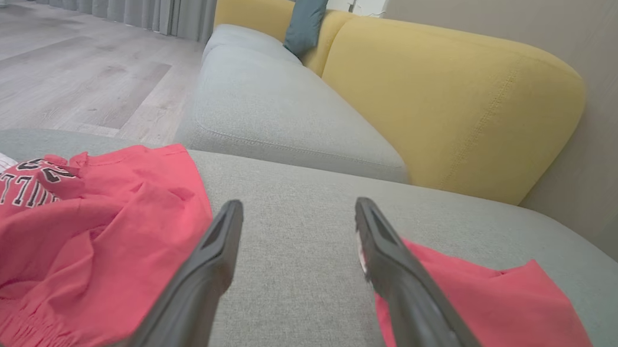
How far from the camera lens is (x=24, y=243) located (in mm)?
152

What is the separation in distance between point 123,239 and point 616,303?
591 millimetres

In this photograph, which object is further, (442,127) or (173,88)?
(173,88)

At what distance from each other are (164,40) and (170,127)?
6.952 feet

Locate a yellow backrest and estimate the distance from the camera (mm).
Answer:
(450, 93), 719 mm

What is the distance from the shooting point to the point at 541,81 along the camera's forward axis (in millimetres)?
618

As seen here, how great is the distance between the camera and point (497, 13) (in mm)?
1014

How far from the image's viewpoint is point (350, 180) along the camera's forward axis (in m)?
0.468

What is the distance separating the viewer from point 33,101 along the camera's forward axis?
3.558 feet

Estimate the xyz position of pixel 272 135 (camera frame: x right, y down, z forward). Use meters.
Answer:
(-0.078, -0.080, 0.613)

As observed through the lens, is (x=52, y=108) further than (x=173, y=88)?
No

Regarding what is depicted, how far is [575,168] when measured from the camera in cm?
72.3

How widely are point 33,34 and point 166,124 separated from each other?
1.534 meters

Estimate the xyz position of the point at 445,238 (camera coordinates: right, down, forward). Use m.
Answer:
(0.176, 0.084, 0.373)

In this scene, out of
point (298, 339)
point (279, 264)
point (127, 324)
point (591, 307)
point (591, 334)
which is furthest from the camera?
point (591, 307)

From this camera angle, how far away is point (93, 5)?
2.868m

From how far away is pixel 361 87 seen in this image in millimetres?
1150

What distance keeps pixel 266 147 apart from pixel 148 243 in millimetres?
414
